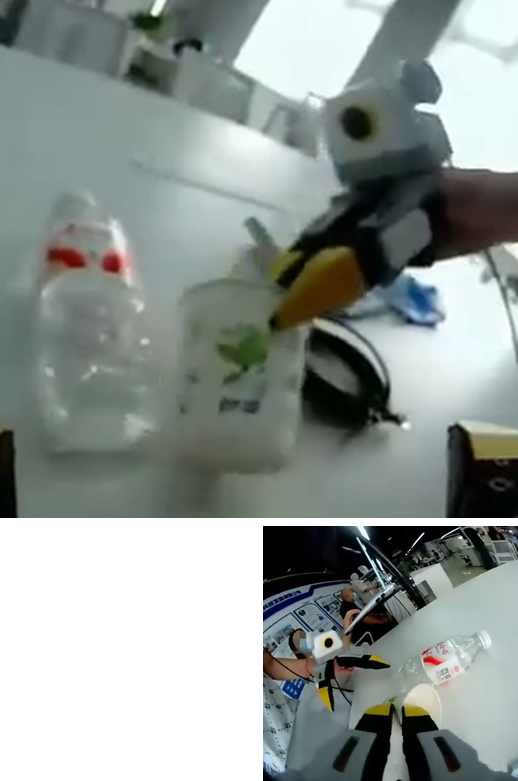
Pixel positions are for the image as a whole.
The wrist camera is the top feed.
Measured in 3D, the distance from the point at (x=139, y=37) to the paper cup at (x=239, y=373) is 375 centimeters.
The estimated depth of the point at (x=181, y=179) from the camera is 53 centimeters.
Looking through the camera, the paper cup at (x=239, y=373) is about 18 centimeters away.
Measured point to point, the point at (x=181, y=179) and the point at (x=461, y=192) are 36 centimeters apart.
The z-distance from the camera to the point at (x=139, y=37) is 317 centimeters.
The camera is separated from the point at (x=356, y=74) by 318 centimeters.
